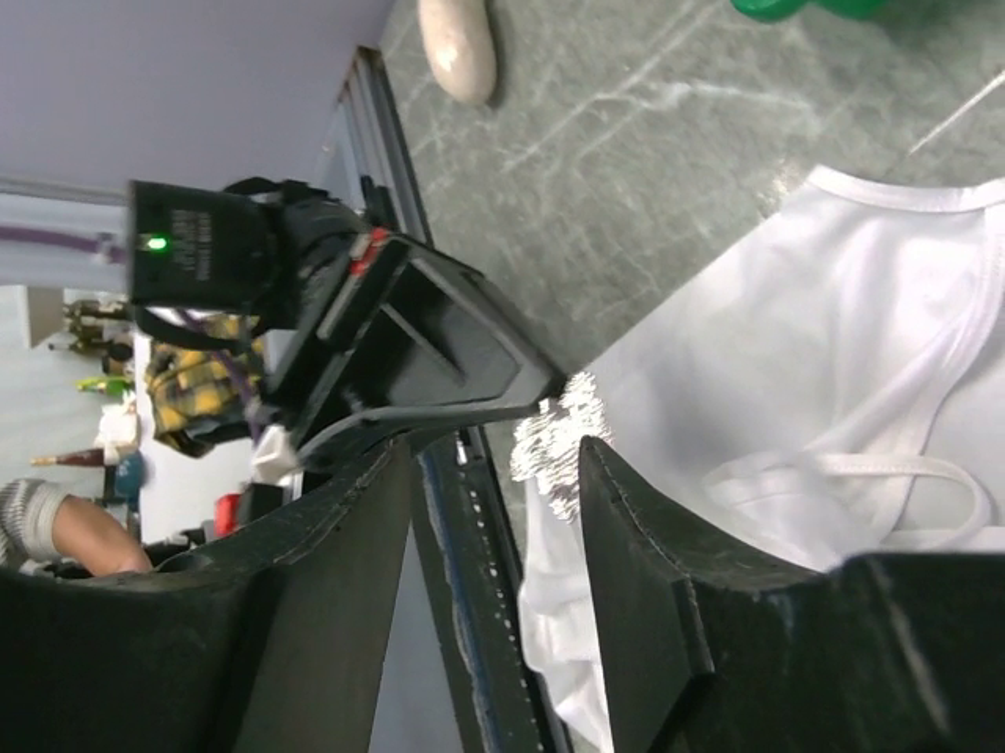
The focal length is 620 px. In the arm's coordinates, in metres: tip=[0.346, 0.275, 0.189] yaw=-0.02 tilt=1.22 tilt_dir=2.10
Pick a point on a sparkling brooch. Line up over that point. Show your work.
Sparkling brooch: at (562, 432)
Going straight down, the gripper lands at: (842, 433)
Offset right in the picture ≈ -0.017 m
Offset up in the picture ≈ 0.003 m
Picture right, in the arm's axes = (cos(yaw), sin(yaw)) = (cos(-0.02), sin(-0.02)) = (1.000, -0.020)
Picture up, in the arm's axes = (-sin(yaw), cos(yaw)) = (0.020, 1.000)
Move = offset right × picture right + offset up × picture up = -0.017 × (1.000, -0.020) + 0.003 × (0.020, 1.000) = (-0.017, 0.003) m
Goal = tip + move = (0.346, 0.275) + (-0.017, 0.003) = (0.329, 0.278) m
Length of the move = √((-0.017)² + 0.003²) = 0.017 m
Lined up to begin with (within 0.02 m)? 0.017 < 0.02, so yes
